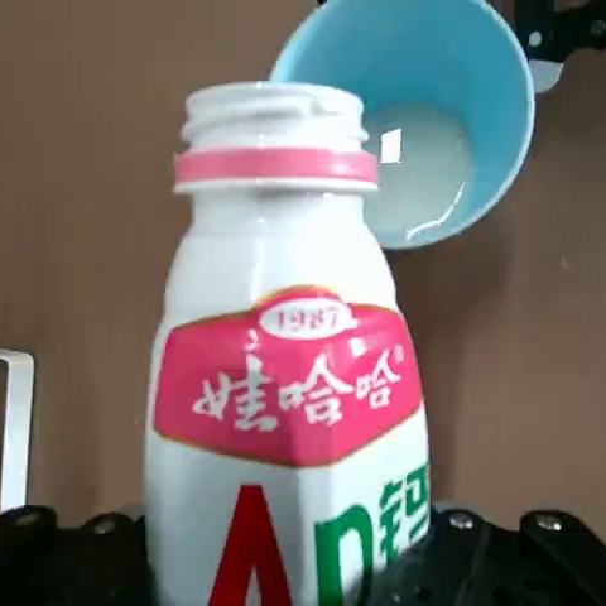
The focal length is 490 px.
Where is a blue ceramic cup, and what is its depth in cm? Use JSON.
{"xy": [451, 56], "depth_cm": 16.2}
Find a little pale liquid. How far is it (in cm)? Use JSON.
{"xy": [419, 142], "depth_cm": 20.8}
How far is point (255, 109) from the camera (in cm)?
8.3
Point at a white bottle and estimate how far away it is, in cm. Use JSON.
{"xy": [288, 482], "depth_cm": 7.6}
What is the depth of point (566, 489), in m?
0.213
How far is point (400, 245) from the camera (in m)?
0.141
